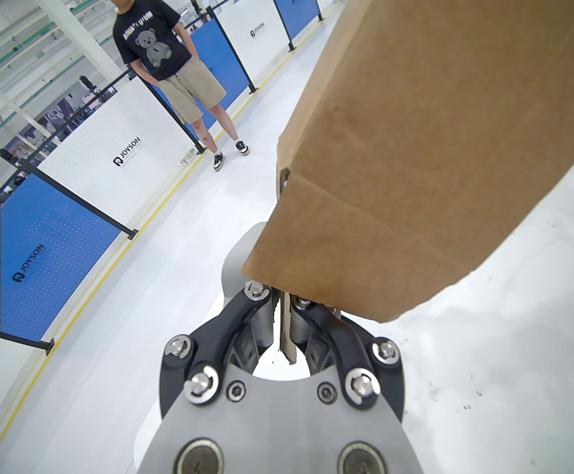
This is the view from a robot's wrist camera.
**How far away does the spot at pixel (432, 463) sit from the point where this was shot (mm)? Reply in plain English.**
The range from the camera to the spot at pixel (432, 463) is 205mm.

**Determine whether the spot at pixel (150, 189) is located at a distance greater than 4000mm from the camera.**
No.

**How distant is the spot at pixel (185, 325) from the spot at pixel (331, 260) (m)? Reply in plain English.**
The distance of the spot at pixel (331, 260) from the spot at pixel (185, 325) is about 1.55m.

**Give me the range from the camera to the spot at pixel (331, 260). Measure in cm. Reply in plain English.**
The distance between the lens and the spot at pixel (331, 260) is 8cm.

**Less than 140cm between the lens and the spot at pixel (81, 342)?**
No.

